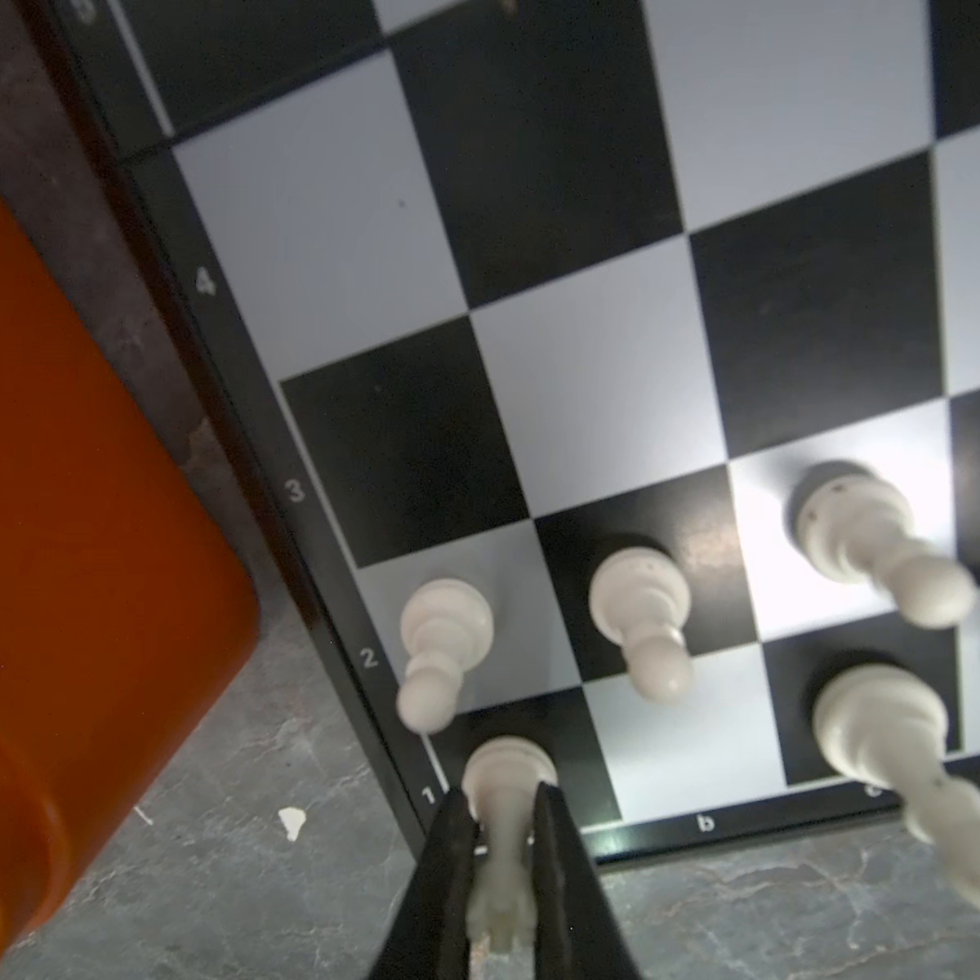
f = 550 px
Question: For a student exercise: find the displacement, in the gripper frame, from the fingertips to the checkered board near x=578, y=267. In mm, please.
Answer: right: 11 millimetres, up: 80 millimetres, forward: 21 millimetres

